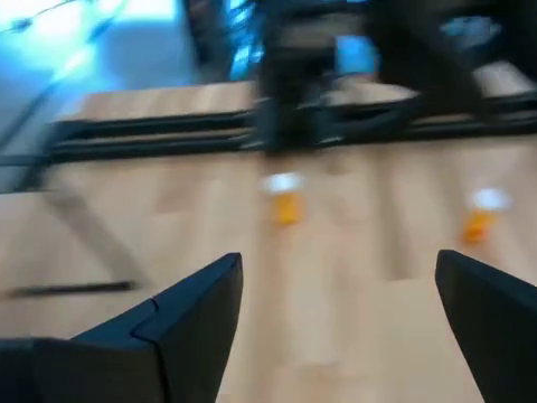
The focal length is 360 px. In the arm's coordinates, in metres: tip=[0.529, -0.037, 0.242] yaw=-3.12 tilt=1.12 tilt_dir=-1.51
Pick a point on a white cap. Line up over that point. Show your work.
White cap: pixel (283, 183)
Spot straight below the gripper: below the picture
Gap right in the picture ≈ -0.049 m
Gap up in the picture ≈ 0.226 m
Picture right, in the arm's axes = (cos(yaw), sin(yaw)) = (cos(-3.12), sin(-3.12)) = (-1.000, -0.022)
Picture up, in the arm's axes = (-sin(yaw), cos(yaw)) = (0.022, -1.000)
Move = gap right × picture right + gap up × picture up = -0.049 × (-1.000, -0.022) + 0.226 × (0.022, -1.000) = (0.054, -0.225) m
New position = tip + move = (0.529, -0.037) + (0.054, -0.225) = (0.583, -0.262) m
Distance to move = √(0.054² + (-0.225)²) = 0.231 m
Lined up before moving (within 0.02 m)? 0.231 ≥ 0.02, so no
